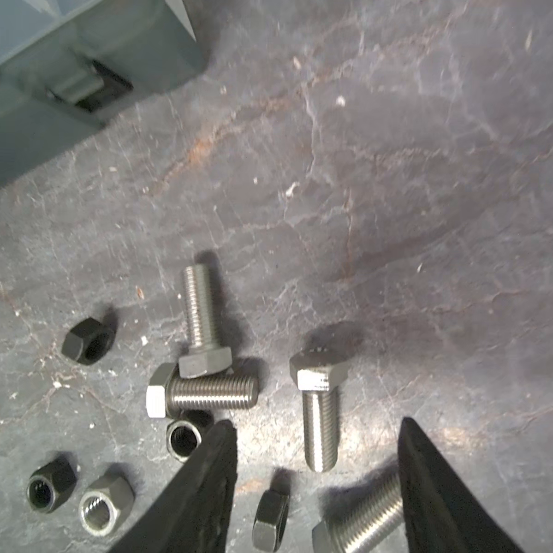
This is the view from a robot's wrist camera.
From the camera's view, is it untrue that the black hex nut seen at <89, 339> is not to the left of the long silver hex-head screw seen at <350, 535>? yes
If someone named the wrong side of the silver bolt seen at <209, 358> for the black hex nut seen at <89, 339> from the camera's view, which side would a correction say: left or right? left
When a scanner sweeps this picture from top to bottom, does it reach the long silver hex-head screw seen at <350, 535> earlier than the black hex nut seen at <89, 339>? no
